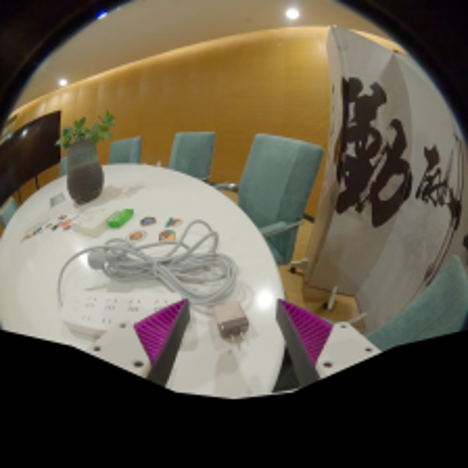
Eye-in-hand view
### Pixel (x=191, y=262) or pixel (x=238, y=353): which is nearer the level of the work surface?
Pixel (x=238, y=353)

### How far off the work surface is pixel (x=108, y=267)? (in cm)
Around 2.9 centimeters

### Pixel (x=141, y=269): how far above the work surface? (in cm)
Around 2.4 centimeters

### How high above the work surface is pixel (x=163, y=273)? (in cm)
Around 3.0 centimeters

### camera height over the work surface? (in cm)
Around 24.2 centimeters

